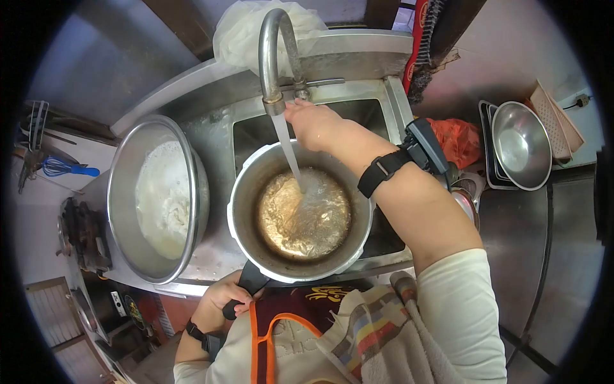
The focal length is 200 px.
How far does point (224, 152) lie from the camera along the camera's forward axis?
0.42m

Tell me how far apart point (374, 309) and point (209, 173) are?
1.432 ft

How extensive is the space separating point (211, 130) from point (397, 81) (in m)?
0.47

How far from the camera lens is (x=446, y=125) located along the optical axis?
52.2 centimetres

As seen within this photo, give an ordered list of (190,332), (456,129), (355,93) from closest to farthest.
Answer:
(190,332) < (355,93) < (456,129)

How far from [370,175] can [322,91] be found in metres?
0.29

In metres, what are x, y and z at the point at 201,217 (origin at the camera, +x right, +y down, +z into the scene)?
(-0.222, 0.042, 0.359)

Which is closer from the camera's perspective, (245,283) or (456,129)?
(245,283)

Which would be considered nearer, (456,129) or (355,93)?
(355,93)

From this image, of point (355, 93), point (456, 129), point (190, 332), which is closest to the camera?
point (190, 332)

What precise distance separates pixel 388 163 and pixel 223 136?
0.38m

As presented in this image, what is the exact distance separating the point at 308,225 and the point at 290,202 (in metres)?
0.07

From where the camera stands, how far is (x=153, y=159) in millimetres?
401

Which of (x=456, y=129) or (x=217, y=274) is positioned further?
(x=456, y=129)

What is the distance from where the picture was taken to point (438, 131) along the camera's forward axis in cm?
52.8

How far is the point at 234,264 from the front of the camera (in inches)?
16.19

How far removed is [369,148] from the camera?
214 millimetres

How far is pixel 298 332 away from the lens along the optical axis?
0.706ft

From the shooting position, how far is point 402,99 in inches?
14.73

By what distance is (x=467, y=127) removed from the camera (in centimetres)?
46.2

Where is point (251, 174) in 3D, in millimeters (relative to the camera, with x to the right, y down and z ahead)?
(-104, -41, 345)

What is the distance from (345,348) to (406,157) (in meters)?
0.22

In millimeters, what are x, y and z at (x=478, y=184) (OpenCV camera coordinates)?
(548, -40, 462)
